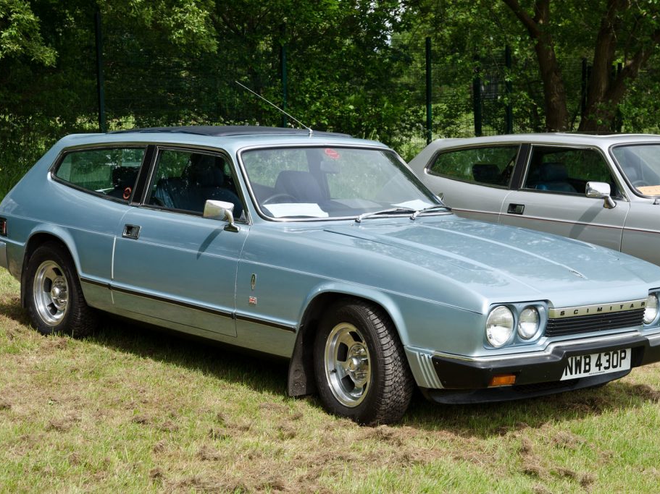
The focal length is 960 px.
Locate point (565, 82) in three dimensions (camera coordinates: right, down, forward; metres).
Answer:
(4.94, -3.47, 20.11)

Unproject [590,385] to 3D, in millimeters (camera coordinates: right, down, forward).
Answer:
(1464, 783, 5388)

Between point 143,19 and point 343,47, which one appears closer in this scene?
point 143,19

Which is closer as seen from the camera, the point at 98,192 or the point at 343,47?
the point at 98,192

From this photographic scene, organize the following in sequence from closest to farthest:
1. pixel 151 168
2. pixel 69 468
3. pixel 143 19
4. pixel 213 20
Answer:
pixel 69 468 → pixel 151 168 → pixel 143 19 → pixel 213 20

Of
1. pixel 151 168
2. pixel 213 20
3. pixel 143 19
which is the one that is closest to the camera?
pixel 151 168

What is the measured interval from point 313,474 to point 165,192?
277cm

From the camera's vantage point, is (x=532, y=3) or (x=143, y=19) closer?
(x=143, y=19)

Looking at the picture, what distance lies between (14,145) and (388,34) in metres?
7.28

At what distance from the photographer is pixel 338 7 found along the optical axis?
17.6 m

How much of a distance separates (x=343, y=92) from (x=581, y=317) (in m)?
13.0

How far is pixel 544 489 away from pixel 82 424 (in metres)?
2.47

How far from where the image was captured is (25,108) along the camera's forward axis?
15.1m

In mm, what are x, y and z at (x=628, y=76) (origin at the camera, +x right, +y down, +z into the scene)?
(5355, -3068, 17169)

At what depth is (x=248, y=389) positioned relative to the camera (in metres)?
5.92

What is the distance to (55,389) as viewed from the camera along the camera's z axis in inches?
232

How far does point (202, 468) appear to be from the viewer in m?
4.55

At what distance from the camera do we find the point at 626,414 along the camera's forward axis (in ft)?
18.1

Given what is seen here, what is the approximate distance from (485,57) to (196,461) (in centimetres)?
1492

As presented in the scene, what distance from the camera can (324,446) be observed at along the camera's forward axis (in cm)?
486

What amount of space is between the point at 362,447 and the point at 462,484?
2.05 feet

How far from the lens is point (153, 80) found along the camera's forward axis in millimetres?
15411

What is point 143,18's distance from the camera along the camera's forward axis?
1429 cm
